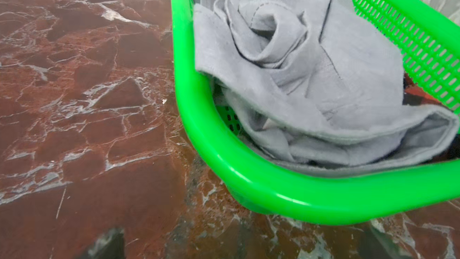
The green basket located at [312, 204] — how much sideways and how much up or down to line up?
Answer:
Right 28 mm, up 18 mm
tool tip to the grey shirt located at [294, 54], distance please
Answer:
102 mm
What's the distance to the green basket located at [312, 204] from the camera position?
Answer:
87 mm
